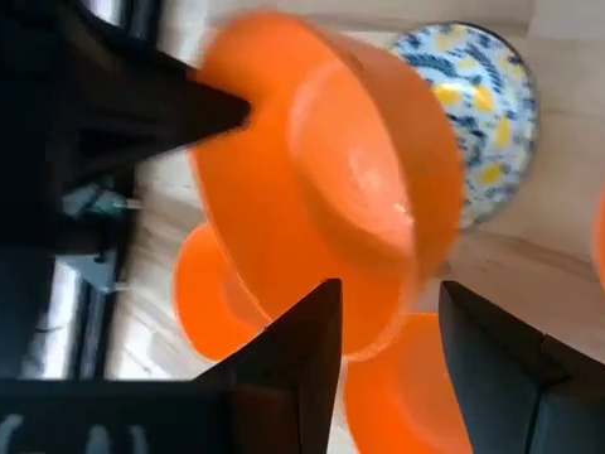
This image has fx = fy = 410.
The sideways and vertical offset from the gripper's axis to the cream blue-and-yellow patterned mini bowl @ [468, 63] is five centimetres to the right and seven centimetres up.
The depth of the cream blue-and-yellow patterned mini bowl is twenty-four centimetres.
